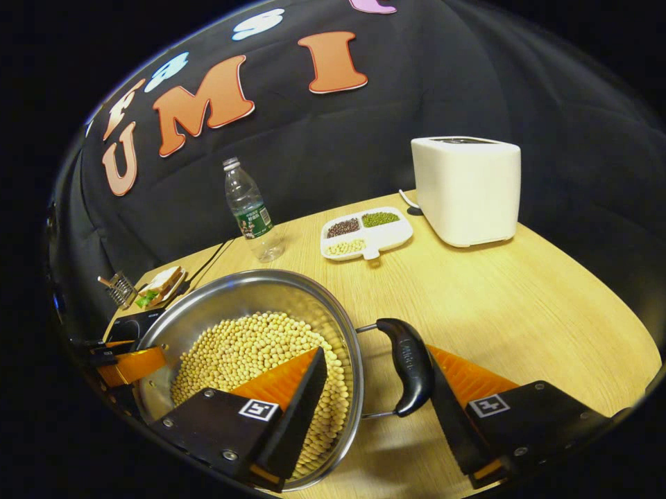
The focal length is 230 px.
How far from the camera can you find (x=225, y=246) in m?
0.602

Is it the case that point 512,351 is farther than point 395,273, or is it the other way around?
point 395,273

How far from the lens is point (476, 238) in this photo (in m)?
0.262

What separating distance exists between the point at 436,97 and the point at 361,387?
0.801 m

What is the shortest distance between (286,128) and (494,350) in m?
0.718

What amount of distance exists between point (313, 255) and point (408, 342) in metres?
0.304

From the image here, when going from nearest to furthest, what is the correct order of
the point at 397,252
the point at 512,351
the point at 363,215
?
the point at 512,351, the point at 397,252, the point at 363,215

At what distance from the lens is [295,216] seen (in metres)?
0.706

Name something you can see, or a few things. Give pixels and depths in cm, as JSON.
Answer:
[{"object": "pot", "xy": [250, 281], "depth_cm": 24.8}]

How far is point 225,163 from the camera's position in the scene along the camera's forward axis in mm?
346

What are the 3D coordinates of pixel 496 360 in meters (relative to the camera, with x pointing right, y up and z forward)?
(0.137, -0.112, 0.131)

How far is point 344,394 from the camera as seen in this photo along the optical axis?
14.1 centimetres

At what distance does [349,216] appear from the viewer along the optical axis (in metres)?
0.477

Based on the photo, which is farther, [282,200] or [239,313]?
[282,200]

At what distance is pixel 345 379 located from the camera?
153 millimetres

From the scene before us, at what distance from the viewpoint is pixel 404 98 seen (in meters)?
0.504

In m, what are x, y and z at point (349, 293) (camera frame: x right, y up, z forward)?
(0.020, -0.065, 0.286)

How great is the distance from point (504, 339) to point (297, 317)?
216 millimetres
